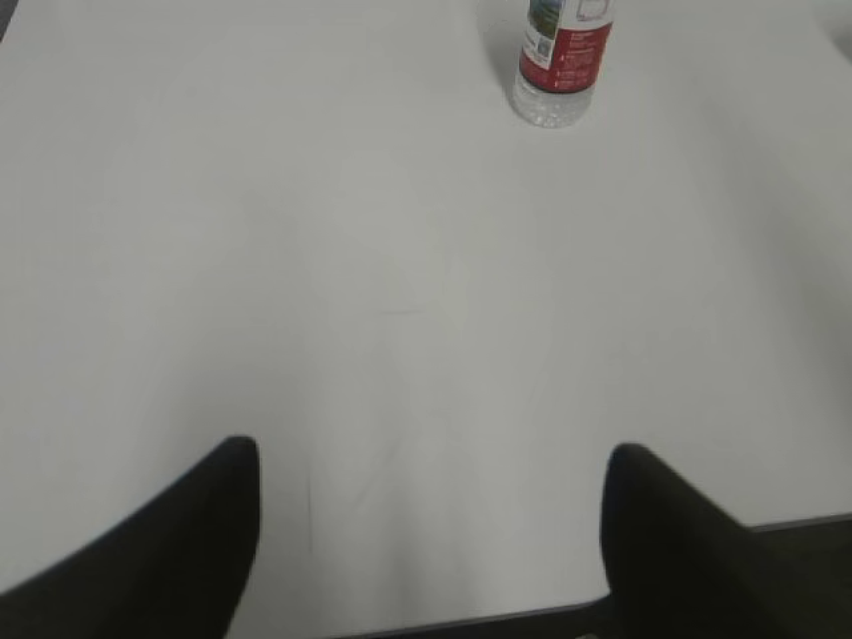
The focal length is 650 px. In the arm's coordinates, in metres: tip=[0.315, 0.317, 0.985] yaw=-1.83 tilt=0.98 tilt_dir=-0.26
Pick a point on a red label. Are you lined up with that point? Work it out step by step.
Red label: pixel (567, 53)
Spot straight below the gripper: below the image
Offset right in the image ≈ 0.093 m
Offset up in the image ≈ 0.360 m
Image right, in the arm's axes = (cos(yaw), sin(yaw)) = (cos(-1.83), sin(-1.83)) = (-0.256, -0.967)
Image up, in the arm's axes = (-sin(yaw), cos(yaw)) = (0.967, -0.256)
Move = offset right · image right + offset up · image up = 0.093 · (-0.256, -0.967) + 0.360 · (0.967, -0.256) = (0.324, -0.182) m
Goal = tip + move = (0.315, 0.317) + (0.324, -0.182) = (0.639, 0.135) m
Length of the move = √(0.324² + (-0.182)²) = 0.372 m
Lined up (within 0.02 m)? 0.372 ≥ 0.02, so no
